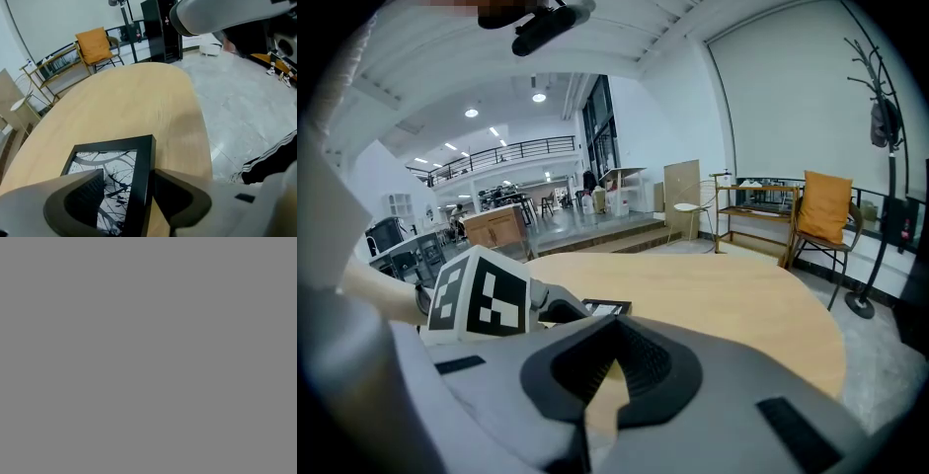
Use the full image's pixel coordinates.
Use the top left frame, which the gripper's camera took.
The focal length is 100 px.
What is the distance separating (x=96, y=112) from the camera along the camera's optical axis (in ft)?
0.772

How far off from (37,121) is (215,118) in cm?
235.7

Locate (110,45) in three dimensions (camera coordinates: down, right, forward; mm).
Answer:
(-1228, -575, 1366)

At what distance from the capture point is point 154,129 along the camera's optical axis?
185 mm

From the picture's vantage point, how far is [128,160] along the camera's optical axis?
4.15 inches

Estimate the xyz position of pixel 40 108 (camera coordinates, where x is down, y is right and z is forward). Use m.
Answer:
(-0.182, -1.731, 1.052)

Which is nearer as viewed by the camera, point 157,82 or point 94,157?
point 94,157

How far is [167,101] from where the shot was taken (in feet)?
0.778

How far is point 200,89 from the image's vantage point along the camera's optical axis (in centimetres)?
116.2

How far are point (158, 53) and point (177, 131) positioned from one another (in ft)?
5.959

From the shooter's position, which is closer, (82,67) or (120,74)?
(120,74)

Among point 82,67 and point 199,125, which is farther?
point 82,67

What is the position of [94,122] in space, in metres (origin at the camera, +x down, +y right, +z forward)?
(0.009, -0.123, 0.209)

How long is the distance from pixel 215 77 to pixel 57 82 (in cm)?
235.4

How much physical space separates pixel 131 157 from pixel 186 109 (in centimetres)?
15.8

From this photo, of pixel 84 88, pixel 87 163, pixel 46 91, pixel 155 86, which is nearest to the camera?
pixel 87 163

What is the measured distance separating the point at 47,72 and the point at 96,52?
3.550 feet

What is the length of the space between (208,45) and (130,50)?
1.799 m

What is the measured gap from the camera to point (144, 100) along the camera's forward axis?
0.247m

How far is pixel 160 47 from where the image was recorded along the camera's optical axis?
1.455m

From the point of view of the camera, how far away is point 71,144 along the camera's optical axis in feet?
0.557

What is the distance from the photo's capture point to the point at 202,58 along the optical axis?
1.928 metres

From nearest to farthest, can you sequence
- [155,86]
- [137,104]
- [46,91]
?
[137,104]
[155,86]
[46,91]
